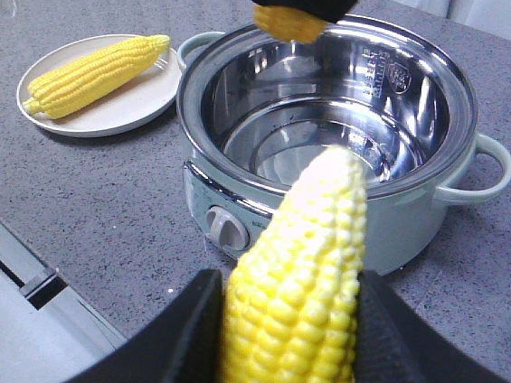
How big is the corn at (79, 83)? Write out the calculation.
True size: about 18.5 cm
Opposite edges: (24, 108), (169, 44)
Size in the image = sqrt((169 - 24)^2 + (108 - 44)^2) = 158 px
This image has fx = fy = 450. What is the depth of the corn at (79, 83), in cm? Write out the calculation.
Distance from the camera = focal length * true size / size in the image = 450 * 18.5 / 158 = 52.7 cm
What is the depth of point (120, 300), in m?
0.39
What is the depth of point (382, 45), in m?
0.43
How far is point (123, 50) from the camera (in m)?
0.54
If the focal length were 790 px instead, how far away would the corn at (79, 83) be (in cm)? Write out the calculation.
Distance from the camera = focal length * true size / size in the image = 790 * 18.5 / 158 = 92.5 cm
